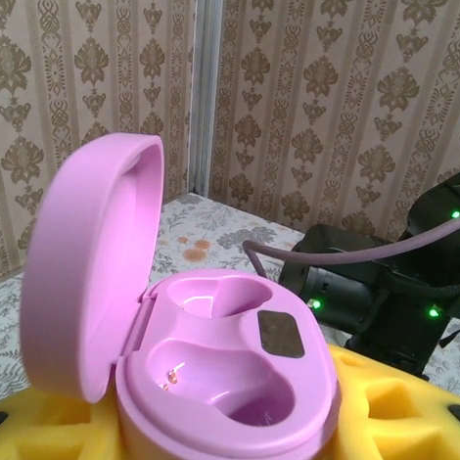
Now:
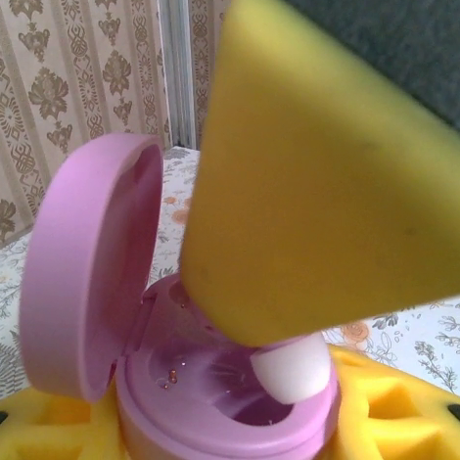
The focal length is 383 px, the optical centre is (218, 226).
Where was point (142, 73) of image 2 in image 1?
[171, 130]
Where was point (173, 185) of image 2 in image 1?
[186, 227]
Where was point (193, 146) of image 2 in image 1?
[205, 194]
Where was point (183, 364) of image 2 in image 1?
moved
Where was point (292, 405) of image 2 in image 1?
moved
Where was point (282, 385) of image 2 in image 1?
moved
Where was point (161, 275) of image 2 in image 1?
hidden
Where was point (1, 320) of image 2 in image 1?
hidden
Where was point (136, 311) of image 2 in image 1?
on the gripper
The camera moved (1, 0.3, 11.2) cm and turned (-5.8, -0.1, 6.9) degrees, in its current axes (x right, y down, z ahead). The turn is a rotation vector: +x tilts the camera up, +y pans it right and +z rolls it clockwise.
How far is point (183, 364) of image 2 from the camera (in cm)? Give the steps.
Match in image 1: it moved, so can't triangulate
Estimated depth: about 6.6 cm
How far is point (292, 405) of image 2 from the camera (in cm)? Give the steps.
Match in image 1: it moved, so can't triangulate
Estimated depth: about 6.1 cm
